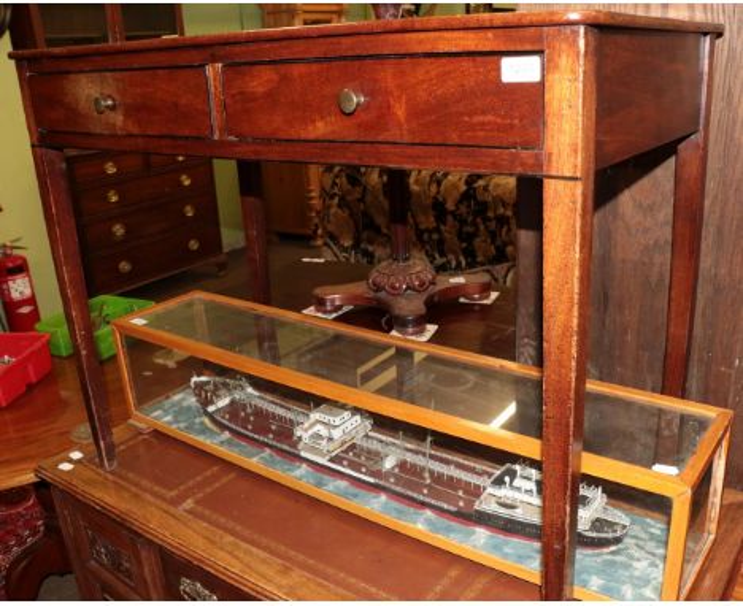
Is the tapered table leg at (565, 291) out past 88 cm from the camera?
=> Yes
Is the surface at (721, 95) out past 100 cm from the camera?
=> Yes
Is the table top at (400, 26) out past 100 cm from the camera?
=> Yes
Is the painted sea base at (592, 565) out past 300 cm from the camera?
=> No
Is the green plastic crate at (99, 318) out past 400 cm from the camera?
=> No
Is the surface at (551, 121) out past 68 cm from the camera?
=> Yes
